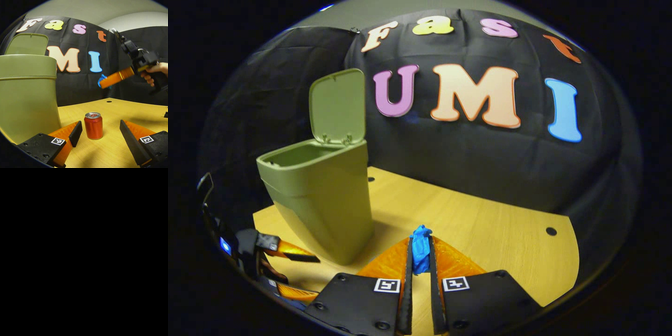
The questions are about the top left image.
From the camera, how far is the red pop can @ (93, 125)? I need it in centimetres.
19.8cm

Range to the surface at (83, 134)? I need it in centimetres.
24.8cm

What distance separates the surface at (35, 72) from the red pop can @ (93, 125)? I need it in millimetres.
207mm

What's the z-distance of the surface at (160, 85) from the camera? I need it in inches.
6.0in

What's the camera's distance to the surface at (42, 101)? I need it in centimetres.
12.9cm

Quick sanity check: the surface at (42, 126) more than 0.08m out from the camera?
yes

